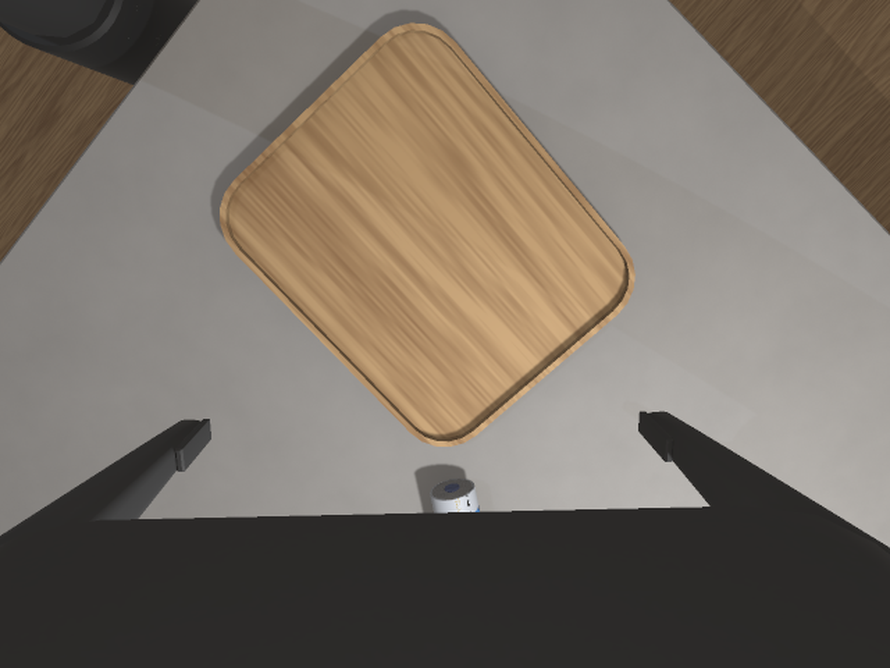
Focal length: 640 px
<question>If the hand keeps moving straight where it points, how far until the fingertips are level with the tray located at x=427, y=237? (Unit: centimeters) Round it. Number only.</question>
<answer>30</answer>
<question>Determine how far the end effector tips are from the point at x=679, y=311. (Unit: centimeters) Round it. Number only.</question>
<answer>35</answer>
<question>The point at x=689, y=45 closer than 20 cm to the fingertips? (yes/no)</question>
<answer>No</answer>
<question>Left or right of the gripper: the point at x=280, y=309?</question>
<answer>left</answer>
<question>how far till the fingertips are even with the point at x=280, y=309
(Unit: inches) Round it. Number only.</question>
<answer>12</answer>
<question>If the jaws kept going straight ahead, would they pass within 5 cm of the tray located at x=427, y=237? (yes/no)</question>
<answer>Yes</answer>
